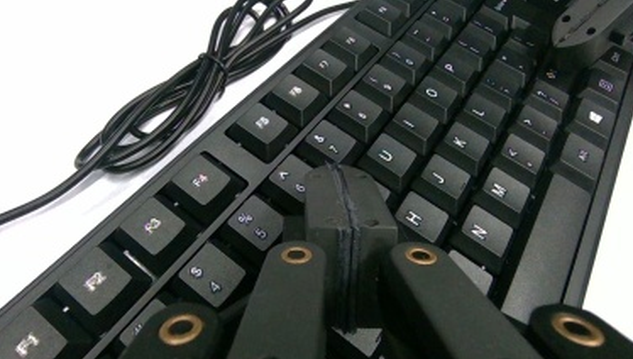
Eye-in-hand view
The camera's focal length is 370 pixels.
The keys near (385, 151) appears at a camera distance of 12.7 cm.
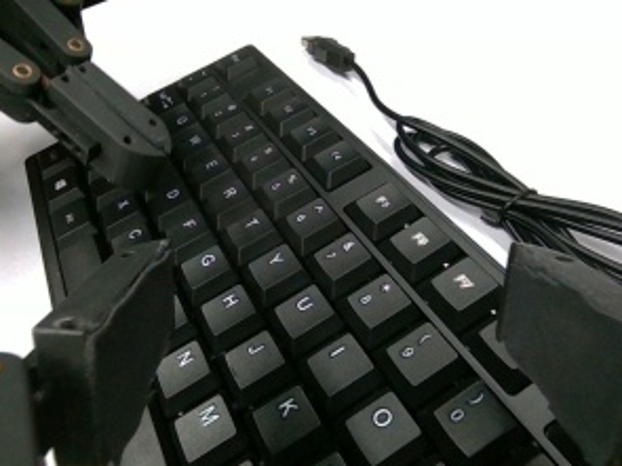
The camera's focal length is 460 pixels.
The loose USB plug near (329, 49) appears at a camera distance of 23.6 cm.
